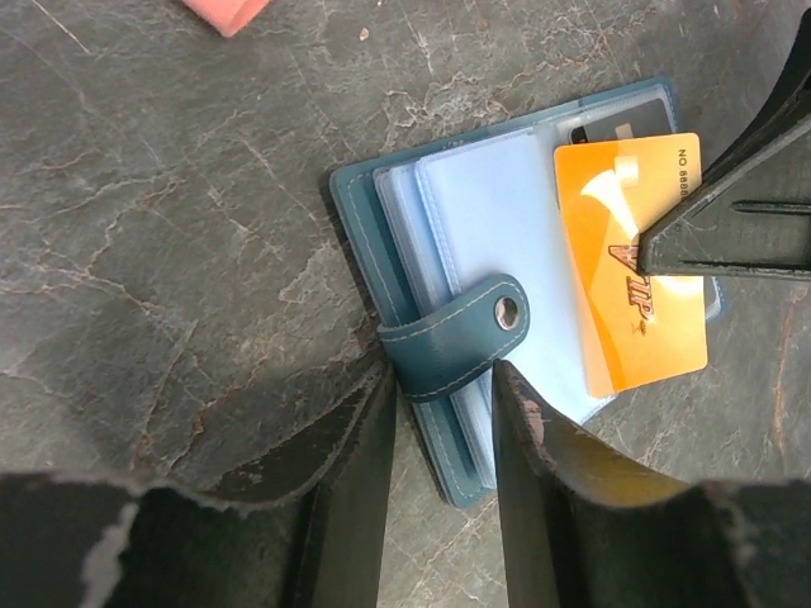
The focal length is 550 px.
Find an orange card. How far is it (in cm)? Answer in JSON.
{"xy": [627, 177], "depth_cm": 18.4}
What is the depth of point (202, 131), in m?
0.128
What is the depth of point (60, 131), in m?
0.113
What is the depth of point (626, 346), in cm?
18.9
